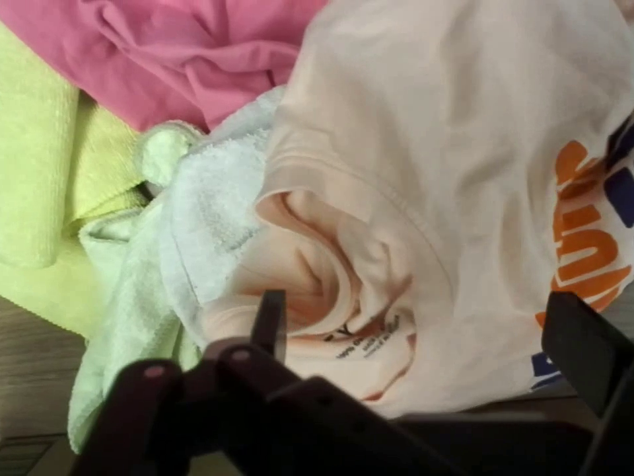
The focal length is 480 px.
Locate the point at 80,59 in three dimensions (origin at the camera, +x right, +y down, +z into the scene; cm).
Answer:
(-12.2, -9.2, 25.2)

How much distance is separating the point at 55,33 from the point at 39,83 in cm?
2.7

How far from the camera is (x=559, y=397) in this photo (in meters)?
0.322

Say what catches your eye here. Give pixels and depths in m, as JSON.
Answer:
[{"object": "peach T-shirt", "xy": [463, 199], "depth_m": 0.200}]

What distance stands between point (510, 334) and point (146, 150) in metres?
0.211

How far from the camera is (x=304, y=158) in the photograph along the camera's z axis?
20.7 centimetres

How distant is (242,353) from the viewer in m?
0.115

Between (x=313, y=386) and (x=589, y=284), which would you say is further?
(x=589, y=284)

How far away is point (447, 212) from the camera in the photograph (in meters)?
0.201

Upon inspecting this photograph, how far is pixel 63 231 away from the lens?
0.974 ft

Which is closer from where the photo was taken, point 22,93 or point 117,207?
point 22,93

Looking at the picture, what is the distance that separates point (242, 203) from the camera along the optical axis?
0.792 feet

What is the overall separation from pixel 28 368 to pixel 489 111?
0.333 meters

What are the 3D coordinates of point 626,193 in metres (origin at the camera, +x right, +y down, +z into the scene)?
(0.134, -0.019, 0.207)

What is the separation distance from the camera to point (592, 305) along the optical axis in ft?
0.718

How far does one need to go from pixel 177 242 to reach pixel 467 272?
0.482 feet

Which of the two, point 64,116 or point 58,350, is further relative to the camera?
point 58,350

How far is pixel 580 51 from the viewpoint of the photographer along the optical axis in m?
0.194
